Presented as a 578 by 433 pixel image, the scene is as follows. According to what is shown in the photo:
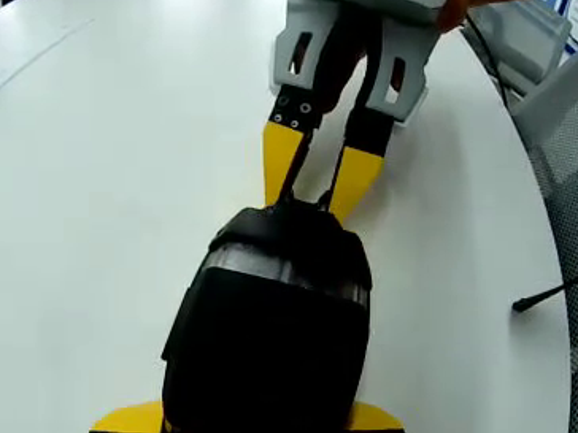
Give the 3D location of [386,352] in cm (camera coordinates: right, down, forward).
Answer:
(5.1, 6.8, 15.6)

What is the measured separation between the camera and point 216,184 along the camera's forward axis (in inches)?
8.11

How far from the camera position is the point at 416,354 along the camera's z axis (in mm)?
157

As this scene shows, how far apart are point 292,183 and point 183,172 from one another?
2.87 inches

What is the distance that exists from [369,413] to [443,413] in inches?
3.41

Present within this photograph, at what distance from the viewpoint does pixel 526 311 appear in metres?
0.179

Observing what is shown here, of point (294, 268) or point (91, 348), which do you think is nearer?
point (294, 268)

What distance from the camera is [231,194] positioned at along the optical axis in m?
0.203

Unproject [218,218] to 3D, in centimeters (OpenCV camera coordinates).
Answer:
(-4.1, 0.1, 19.1)

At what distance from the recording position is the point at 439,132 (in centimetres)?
27.3

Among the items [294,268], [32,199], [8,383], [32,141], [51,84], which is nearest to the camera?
[294,268]

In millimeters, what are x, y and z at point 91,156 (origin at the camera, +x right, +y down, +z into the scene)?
(-141, -47, 212)

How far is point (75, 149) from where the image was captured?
215 mm

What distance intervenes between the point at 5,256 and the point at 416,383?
252 mm

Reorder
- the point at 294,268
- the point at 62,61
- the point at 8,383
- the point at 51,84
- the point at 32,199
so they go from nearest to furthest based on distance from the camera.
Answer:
1. the point at 294,268
2. the point at 8,383
3. the point at 32,199
4. the point at 51,84
5. the point at 62,61

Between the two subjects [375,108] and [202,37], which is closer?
[375,108]

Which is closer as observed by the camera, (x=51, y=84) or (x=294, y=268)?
(x=294, y=268)

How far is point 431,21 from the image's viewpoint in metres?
0.142

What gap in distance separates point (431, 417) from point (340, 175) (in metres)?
0.135

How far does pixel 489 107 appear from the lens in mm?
328

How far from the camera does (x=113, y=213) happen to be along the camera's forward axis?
0.605 ft

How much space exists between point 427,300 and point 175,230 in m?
0.149

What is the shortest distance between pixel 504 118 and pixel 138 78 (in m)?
0.388
